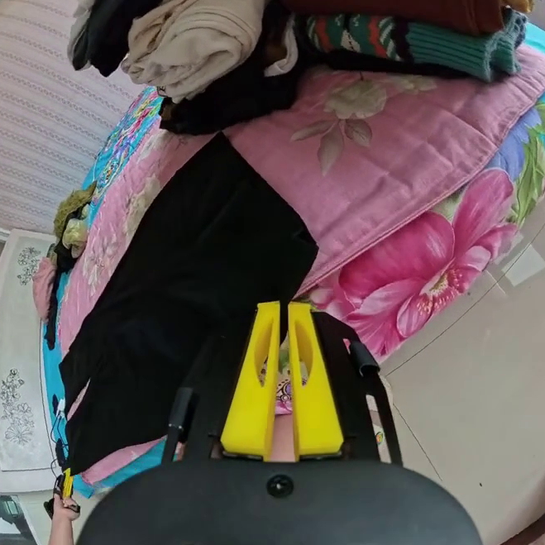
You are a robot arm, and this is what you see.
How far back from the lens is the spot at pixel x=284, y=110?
31 cm

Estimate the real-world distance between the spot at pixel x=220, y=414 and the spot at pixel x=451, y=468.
84 cm

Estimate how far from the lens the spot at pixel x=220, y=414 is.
6 cm

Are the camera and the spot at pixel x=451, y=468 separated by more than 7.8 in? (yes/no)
Yes

